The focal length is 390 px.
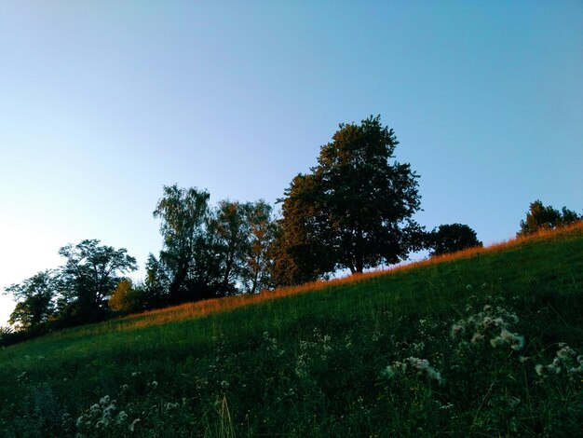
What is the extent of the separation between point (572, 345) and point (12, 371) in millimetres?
13781

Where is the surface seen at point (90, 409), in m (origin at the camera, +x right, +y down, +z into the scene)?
(-2.67, 2.53, 5.12)

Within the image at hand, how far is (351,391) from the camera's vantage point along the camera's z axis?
4.92 meters

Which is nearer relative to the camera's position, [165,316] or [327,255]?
[165,316]

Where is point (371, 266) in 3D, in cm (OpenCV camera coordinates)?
(670, 396, 3247)

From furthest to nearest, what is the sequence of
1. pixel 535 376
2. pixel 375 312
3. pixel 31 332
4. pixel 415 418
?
pixel 31 332, pixel 375 312, pixel 535 376, pixel 415 418

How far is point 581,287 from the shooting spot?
7.80 m

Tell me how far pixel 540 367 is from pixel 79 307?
2303 inches

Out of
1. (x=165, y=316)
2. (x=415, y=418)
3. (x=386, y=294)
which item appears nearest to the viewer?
(x=415, y=418)

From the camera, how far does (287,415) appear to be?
458cm

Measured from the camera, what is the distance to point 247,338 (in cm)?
998

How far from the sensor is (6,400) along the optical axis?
7238 millimetres

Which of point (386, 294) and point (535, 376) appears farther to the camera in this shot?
point (386, 294)

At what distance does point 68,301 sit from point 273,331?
188 feet

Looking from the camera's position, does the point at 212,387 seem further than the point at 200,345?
No

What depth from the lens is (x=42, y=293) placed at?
59.6m

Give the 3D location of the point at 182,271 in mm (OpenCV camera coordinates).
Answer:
(-13116, 6307, 46219)

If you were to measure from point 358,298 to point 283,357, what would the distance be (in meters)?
5.86

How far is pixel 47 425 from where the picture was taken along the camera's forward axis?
576 cm

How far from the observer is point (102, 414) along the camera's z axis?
4965 millimetres

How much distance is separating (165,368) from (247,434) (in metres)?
5.08

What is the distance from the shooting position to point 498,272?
10.9 meters

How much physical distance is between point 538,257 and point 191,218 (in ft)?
140
